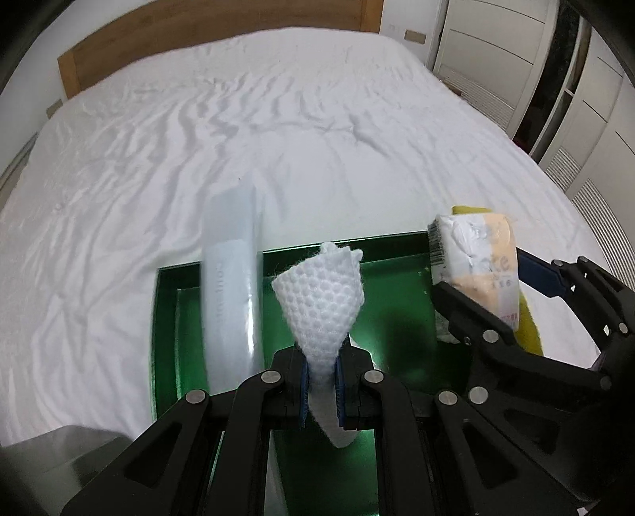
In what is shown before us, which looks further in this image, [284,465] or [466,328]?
[284,465]

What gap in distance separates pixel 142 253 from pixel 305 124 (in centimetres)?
28.6

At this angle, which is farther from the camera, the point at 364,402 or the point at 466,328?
the point at 466,328

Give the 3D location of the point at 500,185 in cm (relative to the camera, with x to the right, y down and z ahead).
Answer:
(26.1, -11.6, 26.3)

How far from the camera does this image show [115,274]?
0.559ft

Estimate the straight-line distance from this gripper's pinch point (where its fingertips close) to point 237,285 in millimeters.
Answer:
56

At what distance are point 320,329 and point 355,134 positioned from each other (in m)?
0.31

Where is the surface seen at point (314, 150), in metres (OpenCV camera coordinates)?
(-0.003, -0.149, 0.286)

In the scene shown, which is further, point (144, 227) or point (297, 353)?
point (144, 227)

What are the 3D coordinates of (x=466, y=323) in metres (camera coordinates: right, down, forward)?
(0.071, 0.027, 0.099)

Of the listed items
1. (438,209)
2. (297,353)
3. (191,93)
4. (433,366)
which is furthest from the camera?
(191,93)

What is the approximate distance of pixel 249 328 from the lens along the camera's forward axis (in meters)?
0.14

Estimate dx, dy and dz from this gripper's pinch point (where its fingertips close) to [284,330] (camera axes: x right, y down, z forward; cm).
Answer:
(-2.4, 1.1, 4.2)

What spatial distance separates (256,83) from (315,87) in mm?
148

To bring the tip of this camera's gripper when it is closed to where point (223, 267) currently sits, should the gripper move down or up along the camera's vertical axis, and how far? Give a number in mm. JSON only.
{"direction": "up", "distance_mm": 35}

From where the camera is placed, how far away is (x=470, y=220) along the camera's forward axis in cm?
11.8

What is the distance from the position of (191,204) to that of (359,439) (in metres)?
0.26

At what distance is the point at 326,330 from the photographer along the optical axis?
95 mm

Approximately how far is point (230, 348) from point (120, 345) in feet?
0.37

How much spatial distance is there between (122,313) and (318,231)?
18.9 cm

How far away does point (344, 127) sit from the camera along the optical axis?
0.32 metres

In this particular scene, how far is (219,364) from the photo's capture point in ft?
0.41

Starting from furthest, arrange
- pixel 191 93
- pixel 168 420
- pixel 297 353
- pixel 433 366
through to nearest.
pixel 191 93
pixel 433 366
pixel 297 353
pixel 168 420

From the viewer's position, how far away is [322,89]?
16.03 inches

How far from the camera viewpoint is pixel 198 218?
0.694 ft

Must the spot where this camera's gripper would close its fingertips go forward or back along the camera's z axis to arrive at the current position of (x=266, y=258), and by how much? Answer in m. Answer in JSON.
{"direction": "forward", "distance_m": 0.048}

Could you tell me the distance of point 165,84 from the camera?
0.52 meters
